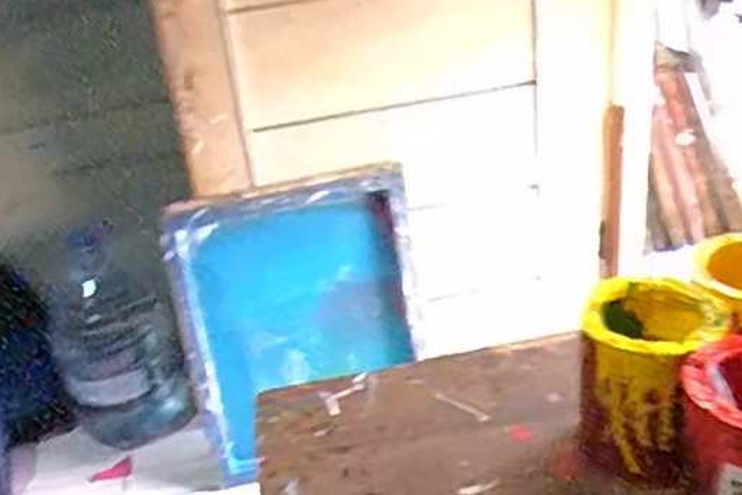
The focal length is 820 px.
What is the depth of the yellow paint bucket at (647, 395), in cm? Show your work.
Edge pixels: (651, 276), (651, 487)
Real size: about 17.6 cm
Apparent size = 487 - 276 = 211 px
Distance = focal length * real size / apparent size = 820 * 17.6 / 211 = 68.4 cm
